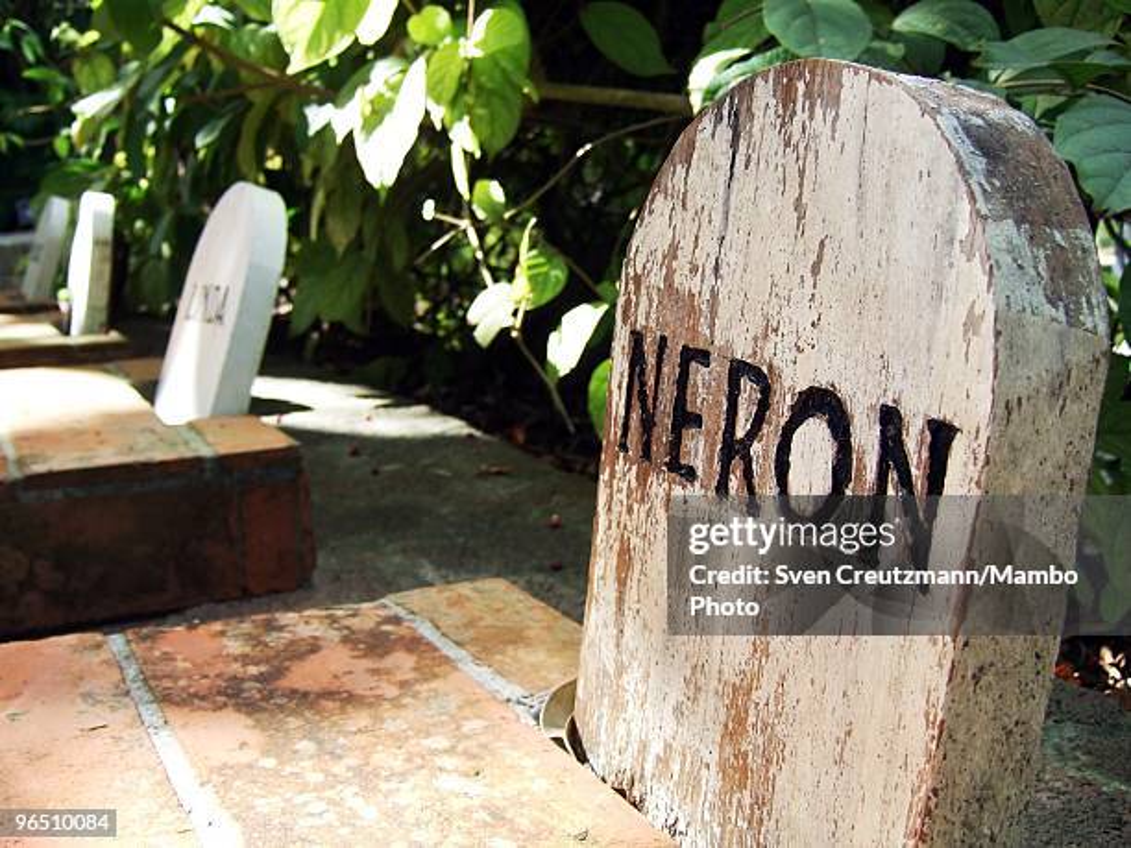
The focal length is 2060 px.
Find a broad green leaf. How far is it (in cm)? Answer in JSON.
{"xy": [392, 130], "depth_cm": 136.9}
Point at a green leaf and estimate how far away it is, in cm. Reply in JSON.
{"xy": [1039, 48], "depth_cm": 102.4}
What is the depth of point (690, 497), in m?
0.894
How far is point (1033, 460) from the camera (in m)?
0.775
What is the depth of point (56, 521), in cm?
133.2
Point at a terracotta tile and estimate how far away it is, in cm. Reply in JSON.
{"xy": [501, 629], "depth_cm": 109.0}
